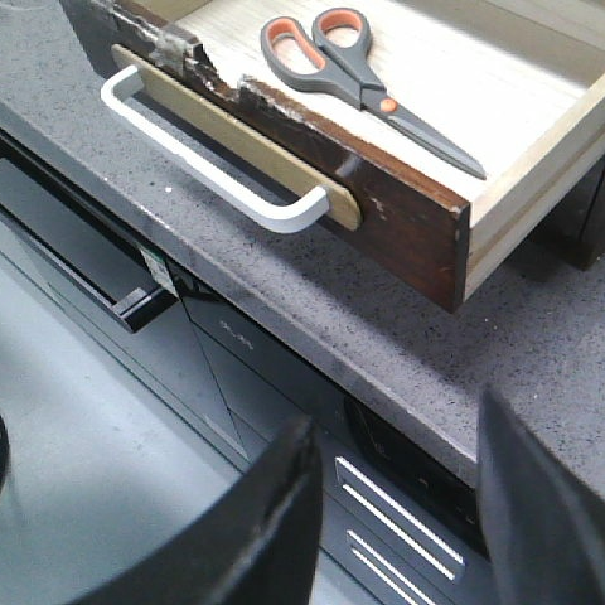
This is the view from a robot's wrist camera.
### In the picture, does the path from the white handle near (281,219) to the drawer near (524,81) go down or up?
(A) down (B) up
(B) up

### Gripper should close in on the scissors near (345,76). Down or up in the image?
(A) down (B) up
(B) up

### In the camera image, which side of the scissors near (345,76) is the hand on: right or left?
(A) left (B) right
(B) right

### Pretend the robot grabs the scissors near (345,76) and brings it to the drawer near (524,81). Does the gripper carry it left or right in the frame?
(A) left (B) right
(B) right

